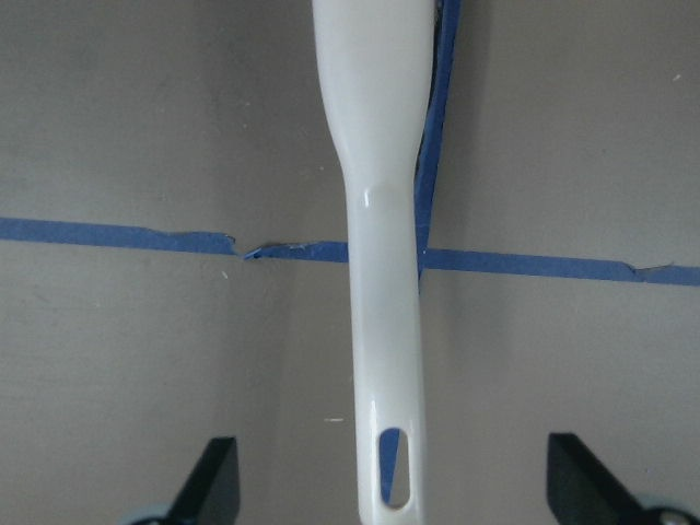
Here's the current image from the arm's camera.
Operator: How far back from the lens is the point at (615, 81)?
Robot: ~8.6 inches.
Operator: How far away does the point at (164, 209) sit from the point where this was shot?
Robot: ~8.8 inches.
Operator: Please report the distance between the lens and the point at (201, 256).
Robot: ~9.1 inches.
